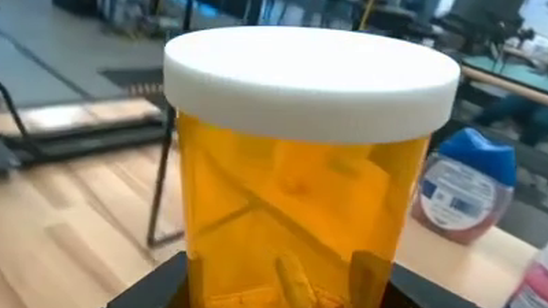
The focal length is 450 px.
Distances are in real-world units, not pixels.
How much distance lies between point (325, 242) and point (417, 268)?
1.017 feet

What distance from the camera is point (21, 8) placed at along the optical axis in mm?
4452

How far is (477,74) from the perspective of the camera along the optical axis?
8.036ft

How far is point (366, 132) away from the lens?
0.205ft

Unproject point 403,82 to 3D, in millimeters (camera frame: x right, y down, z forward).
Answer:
(18, -10, 65)

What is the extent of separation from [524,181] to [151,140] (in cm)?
293.7

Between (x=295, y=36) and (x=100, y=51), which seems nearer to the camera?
(x=295, y=36)

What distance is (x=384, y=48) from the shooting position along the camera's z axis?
0.084 meters

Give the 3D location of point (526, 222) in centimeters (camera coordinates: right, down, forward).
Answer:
(145.7, 40.2, 264.9)

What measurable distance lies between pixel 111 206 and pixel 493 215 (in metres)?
0.438

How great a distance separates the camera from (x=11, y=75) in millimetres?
2878

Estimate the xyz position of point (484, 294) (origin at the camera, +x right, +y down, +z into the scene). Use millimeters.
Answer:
(162, 109, 346)

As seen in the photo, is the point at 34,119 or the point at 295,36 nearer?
the point at 295,36

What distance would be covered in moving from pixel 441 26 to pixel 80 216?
3101 mm

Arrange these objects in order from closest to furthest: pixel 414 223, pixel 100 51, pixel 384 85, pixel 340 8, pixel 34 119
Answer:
pixel 384 85 < pixel 414 223 < pixel 34 119 < pixel 340 8 < pixel 100 51

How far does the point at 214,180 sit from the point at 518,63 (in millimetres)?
3060

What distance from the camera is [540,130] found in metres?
2.914

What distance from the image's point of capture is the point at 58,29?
13.680 ft

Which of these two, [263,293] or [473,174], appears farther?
[473,174]

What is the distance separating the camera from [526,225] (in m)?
2.619

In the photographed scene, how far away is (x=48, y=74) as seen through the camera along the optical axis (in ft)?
10.117

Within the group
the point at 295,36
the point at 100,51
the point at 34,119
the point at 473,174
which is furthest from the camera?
the point at 100,51

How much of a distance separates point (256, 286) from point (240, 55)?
0.129 ft
